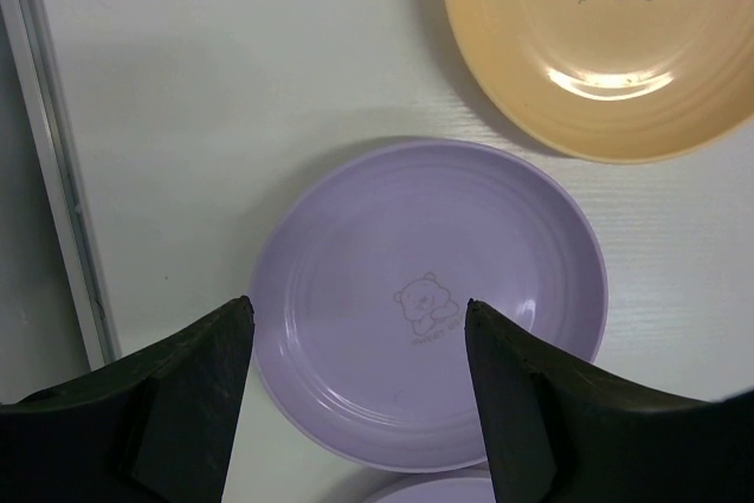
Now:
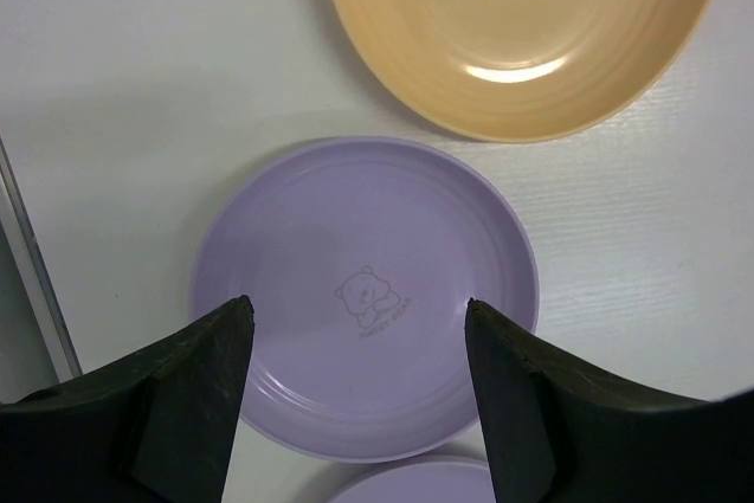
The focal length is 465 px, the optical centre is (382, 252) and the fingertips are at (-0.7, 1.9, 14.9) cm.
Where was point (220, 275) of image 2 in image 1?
[281, 270]
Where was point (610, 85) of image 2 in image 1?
[706, 114]
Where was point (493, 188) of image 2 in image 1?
[573, 204]
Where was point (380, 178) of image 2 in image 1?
[457, 183]
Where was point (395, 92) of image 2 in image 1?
[493, 98]
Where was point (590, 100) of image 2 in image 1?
[683, 126]
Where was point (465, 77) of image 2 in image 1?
[558, 88]
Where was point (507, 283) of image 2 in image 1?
[571, 301]
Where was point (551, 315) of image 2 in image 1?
[607, 339]
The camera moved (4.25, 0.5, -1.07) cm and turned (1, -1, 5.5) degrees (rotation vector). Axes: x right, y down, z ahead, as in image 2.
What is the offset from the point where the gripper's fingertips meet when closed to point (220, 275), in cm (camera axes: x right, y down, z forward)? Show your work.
Match in image 1: (281, 270)
Lens distortion: small
Corrected for the turn = (281, 270) rotated by (-1, 1, -5.5) degrees = (292, 287)
Disparity in x = 292 - 220 = 72 px
Pixels from centre = 292 - 382 = -90 px
Depth = (focal length · move right - pixels from centre · move ahead) / disparity = (465 · 4.25 - (-90) · (-1.07)) / 72 = (1976.25 - 96.3) / 72 = 1879.95 / 72 = 26.1 cm
Right of the camera = (x - centre x) · depth / focal length = (220 - 382) · 26.1 / 465 = -9.1 cm
Down from the camera = (y - centre y) · depth / focal length = (275 - 252) · 26.1 / 465 = 1.3 cm
From the fingertips = (right, down, depth) - fingertips = (-9.1, 1.3, 26.1) - (-0.7, 1.9, 14.9) = (-8.4, -0.6, 11.2) cm
Is that point where the fingertips would close? no
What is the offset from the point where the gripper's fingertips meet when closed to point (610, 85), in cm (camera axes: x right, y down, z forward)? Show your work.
Match in image 1: (706, 114)
Lens distortion: small
Corrected for the turn = (706, 114) rotated by (-1, 1, -5.5) degrees = (702, 90)
Disparity in x = 702 - 610 = 92 px
Pixels from centre = 702 - 382 = 320 px
Depth = (focal length · move right - pixels from centre · move ahead) / disparity = (465 · 4.25 - 320 · (-1.07)) / 92 = (1976.25 - (-342.4)) / 92 = 2318.65 / 92 = 25.2 cm
Right of the camera ≈ 12.5 cm
Down from the camera ≈ -9.1 cm
From the fingertips = (right, down, depth) - fingertips = (12.5, -9.1, 25.2) - (-0.7, 1.9, 14.9) = (13.2, -11.0, 10.3) cm
Is that point where the fingertips would close? no
